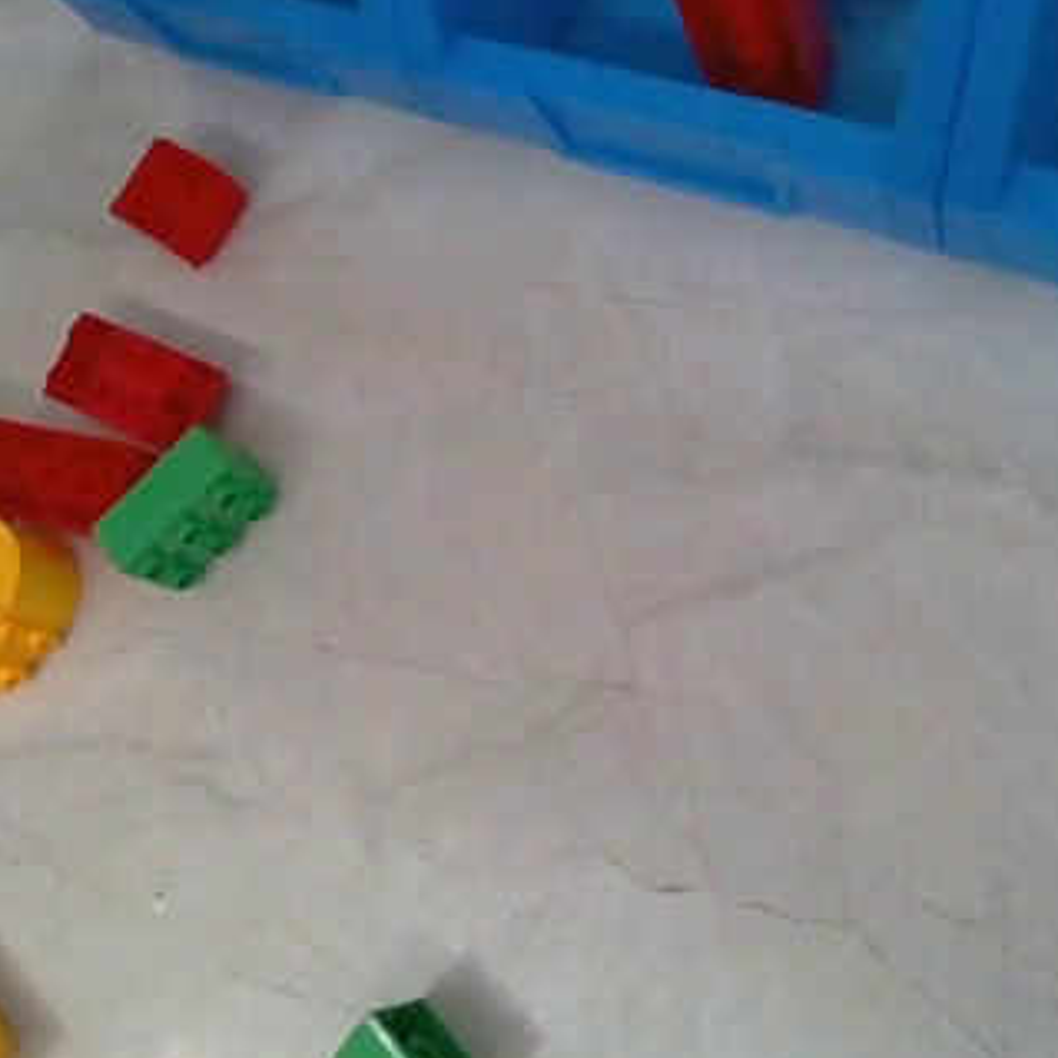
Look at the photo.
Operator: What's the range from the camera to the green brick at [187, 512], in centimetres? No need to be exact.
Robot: Depth: 39cm.
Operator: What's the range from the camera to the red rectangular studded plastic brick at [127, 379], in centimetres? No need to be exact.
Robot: Depth: 42cm.
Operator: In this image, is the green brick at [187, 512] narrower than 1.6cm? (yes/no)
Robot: No
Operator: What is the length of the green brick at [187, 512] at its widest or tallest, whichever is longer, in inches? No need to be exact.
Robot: close to 2in
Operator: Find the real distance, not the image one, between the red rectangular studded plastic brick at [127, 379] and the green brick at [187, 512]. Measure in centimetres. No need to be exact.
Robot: Looks like 6cm.
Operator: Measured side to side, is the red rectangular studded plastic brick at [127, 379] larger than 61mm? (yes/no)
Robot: No
